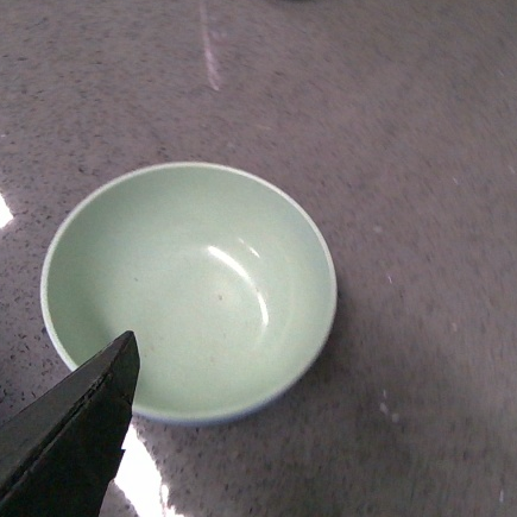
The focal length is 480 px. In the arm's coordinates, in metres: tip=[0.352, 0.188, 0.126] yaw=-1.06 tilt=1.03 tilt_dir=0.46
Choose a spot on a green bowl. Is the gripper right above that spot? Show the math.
Green bowl: pixel (194, 256)
Going straight down, the gripper lands at: (267, 435)
Gap right in the picture ≈ -0.048 m
Gap up in the picture ≈ 0.096 m
Picture right, in the arm's axes = (cos(yaw), sin(yaw)) = (cos(-1.06), sin(-1.06)) = (0.489, -0.872)
Picture up, in the arm's axes = (-sin(yaw), cos(yaw)) = (0.872, 0.489)
Move = gap right * picture right + gap up * picture up = -0.048 * (0.489, -0.872) + 0.096 * (0.872, 0.489) = (0.060, 0.089) m
New position = tip + move = (0.352, 0.188) + (0.060, 0.089) = (0.412, 0.277) m
Length of the move = sqrt(0.060^2 + 0.089^2) = 0.107 m
Lined up (within 0.02 m)? 0.107 >= 0.02, so no
